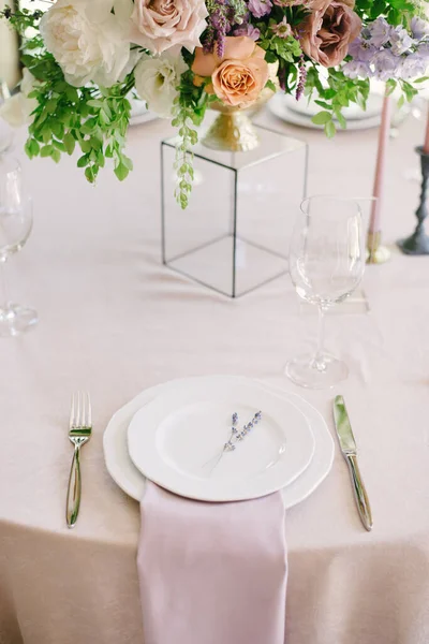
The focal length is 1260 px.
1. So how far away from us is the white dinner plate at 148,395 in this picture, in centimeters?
Depth: 150.8 centimeters.
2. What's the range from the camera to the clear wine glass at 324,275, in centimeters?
153.5 centimeters.
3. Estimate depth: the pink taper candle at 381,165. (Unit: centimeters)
The depth is 182.3 centimeters.
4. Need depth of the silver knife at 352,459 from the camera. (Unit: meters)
It's roughly 1.423 meters from the lens.
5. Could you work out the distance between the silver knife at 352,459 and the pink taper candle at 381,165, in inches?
22.0 inches or so.
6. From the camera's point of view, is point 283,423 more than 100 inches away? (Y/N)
N
